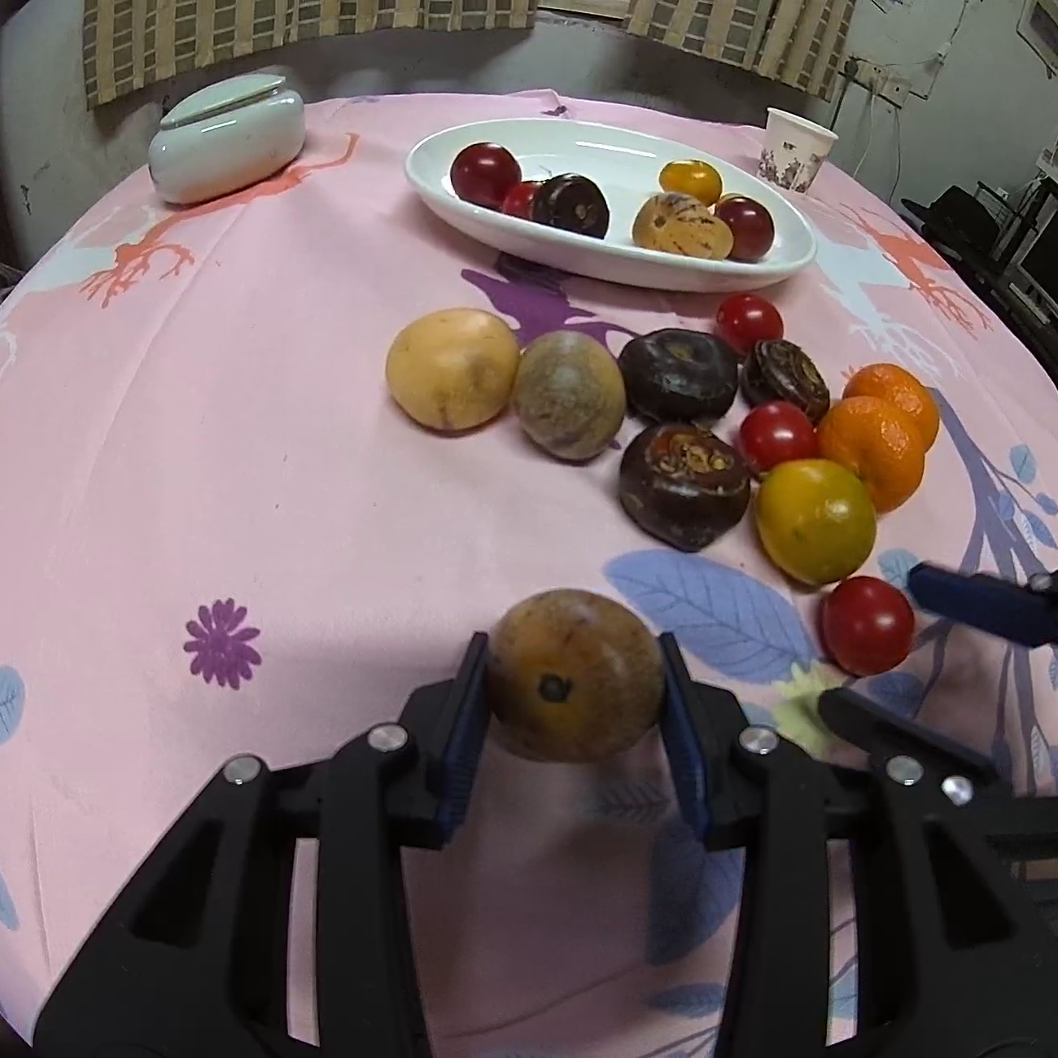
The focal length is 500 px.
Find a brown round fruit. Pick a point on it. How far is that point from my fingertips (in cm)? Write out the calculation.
Where the fingertips would meet: at (570, 647), depth ~ 13.1 cm
Brown round fruit: at (573, 677), depth ~ 9.7 cm
Forward = object depth - fingertip depth = 9.7 - 13.1 = -3.4 cm
Right of the fingertips ~ 0.1 cm
Down from the fingertips ~ -0.3 cm
Total distance = sqrt(forward**2 + right**2 + down**2) = sqrt((-3.4)**2 + 0.1**2 + (-0.3)**2) = 3.4 cm
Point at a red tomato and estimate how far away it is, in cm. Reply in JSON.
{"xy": [867, 618], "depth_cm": 12.4}
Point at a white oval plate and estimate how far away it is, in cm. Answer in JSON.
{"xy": [622, 159], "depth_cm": 31.8}
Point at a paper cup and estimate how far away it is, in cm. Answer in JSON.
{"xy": [795, 152], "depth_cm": 33.7}
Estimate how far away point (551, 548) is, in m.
0.148
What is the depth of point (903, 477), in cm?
14.8
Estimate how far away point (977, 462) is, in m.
0.215
